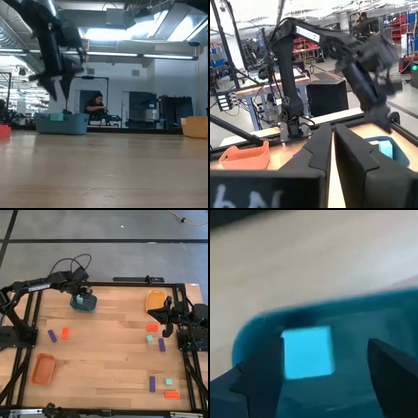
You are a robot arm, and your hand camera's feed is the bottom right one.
Find the depth of the pale teal block at pixel 307,352. I need it in cm. Just the number.
16.4
At what distance from the camera does point 286,244 appear? I need it in cm. Just the number.
23.7
At what distance from the camera does point 390,285 appear? I need it in cm. Just the number.
24.6
camera to point 374,374 distance pls
I need it in cm. Just the number.
9.4
Taking depth into account, what's the distance between point 414,288 and the pale teal block at pixel 307,352? I need it in cm. Just the number.
14.5
What's the depth to point 267,249? I need it in cm. Just the number.
23.2
